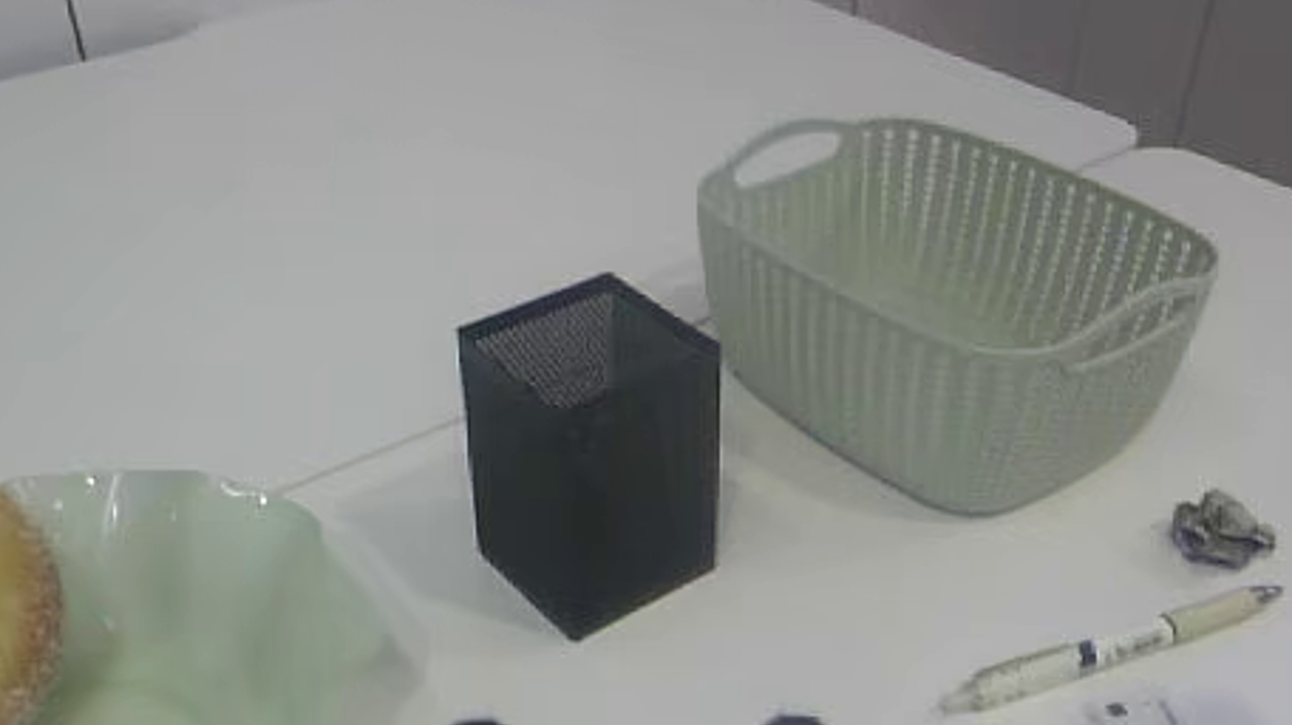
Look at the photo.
(1) Hey, how wide's the pen holder located at (585, 539)?
A: 16cm B: 10cm
Solution: B
